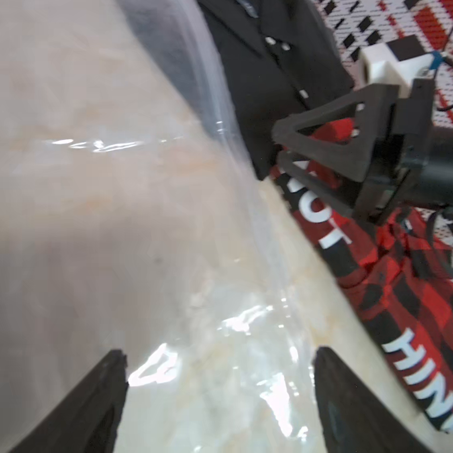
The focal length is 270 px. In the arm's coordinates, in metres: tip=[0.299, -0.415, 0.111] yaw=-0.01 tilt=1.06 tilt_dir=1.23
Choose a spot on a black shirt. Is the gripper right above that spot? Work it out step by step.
Black shirt: pixel (285, 74)
Where the gripper would land: (140, 364)
Offset right in the image ≈ 0.129 m
Offset up in the image ≈ 0.295 m
Image right, in the arm's axes = (cos(yaw), sin(yaw)) = (cos(-0.01), sin(-0.01)) = (1.000, -0.010)
Image up, in the arm's axes = (-sin(yaw), cos(yaw)) = (0.010, 1.000)
Move = offset right × image right + offset up × image up = 0.129 × (1.000, -0.010) + 0.295 × (0.010, 1.000) = (0.132, 0.294) m
Goal = tip + move = (0.299, -0.415) + (0.132, 0.294) = (0.431, -0.121) m
Distance to move = √(0.132² + 0.294²) = 0.322 m
Lined up (within 0.02 m)? 0.322 ≥ 0.02, so no
